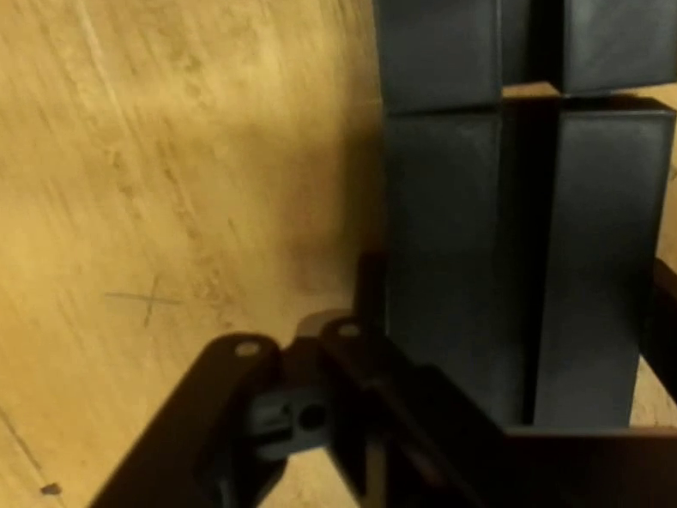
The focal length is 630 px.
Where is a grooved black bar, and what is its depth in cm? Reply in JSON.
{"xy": [616, 129], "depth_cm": 12.9}
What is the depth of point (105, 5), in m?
0.14
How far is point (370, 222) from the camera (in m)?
0.16
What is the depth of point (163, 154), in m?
0.15
